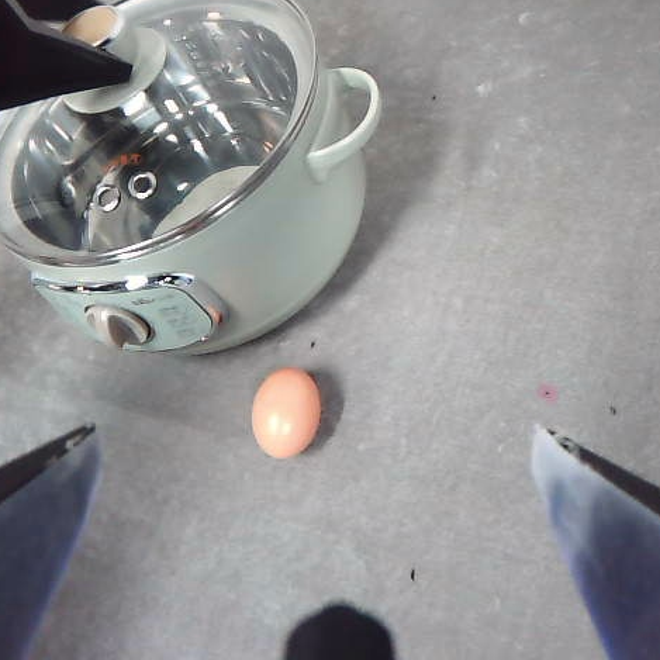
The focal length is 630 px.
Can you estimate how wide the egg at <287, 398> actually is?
42 mm.
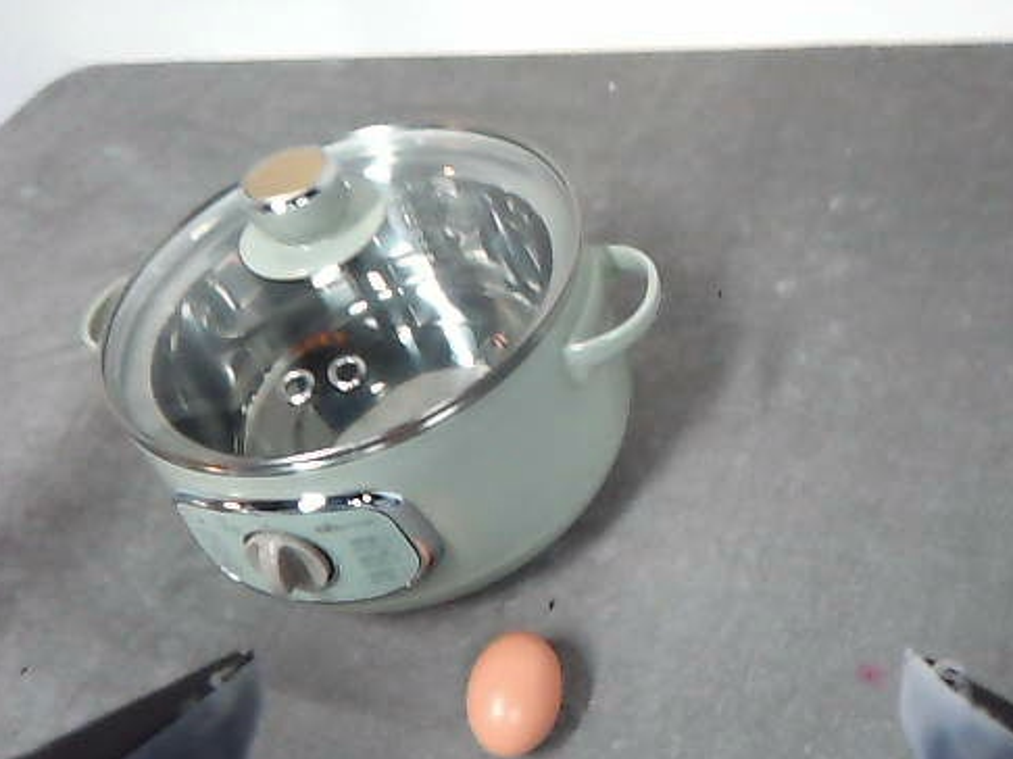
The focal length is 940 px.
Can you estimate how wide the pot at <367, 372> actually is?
225 mm.
